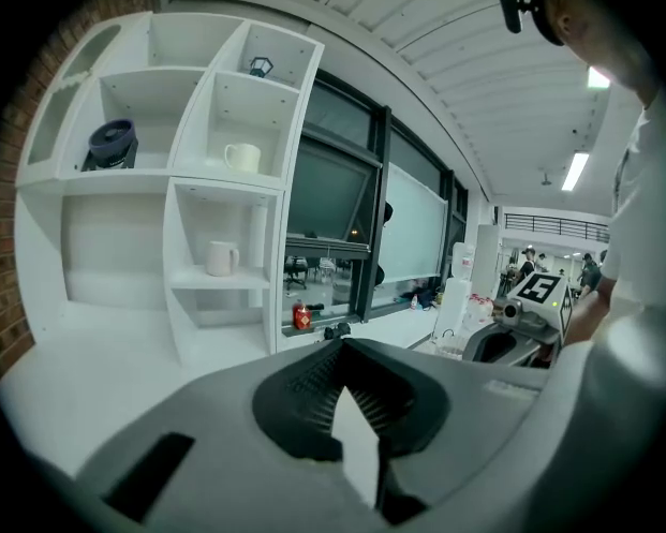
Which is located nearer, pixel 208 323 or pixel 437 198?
pixel 208 323

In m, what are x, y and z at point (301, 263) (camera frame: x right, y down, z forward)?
(-0.241, -0.025, 1.241)

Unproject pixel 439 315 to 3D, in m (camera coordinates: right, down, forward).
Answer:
(1.421, 0.671, 1.892)

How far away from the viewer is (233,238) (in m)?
0.566

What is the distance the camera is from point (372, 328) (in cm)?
145.8

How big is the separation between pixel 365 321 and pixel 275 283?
4.224 ft

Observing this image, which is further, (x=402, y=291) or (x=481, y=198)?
(x=481, y=198)

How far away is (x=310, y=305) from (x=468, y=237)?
10.870 feet

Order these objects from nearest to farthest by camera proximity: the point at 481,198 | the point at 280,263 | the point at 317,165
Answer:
the point at 280,263, the point at 317,165, the point at 481,198

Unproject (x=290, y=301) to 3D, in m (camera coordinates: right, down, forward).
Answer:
(-0.352, 0.291, 1.291)

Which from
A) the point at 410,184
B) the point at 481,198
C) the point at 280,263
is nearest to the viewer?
the point at 280,263

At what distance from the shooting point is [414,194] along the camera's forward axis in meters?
1.761

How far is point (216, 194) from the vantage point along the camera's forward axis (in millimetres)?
382

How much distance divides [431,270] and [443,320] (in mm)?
810

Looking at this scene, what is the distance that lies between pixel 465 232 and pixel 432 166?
1621 millimetres

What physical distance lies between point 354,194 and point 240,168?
1.121 metres

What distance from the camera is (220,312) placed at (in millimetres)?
560

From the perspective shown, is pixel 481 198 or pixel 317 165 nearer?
pixel 317 165

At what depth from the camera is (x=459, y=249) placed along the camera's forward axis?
68.71 inches

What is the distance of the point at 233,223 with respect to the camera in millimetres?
551

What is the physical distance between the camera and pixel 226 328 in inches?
21.81

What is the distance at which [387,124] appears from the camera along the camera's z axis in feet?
4.000

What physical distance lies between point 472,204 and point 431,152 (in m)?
1.680
